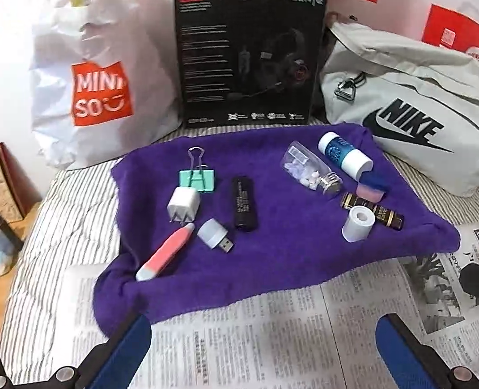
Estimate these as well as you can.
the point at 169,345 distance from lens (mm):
203
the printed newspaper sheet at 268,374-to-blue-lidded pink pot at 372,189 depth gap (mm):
111
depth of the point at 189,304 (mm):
220
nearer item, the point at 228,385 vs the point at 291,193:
point at 228,385
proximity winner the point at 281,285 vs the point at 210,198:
point at 281,285
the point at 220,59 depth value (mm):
364
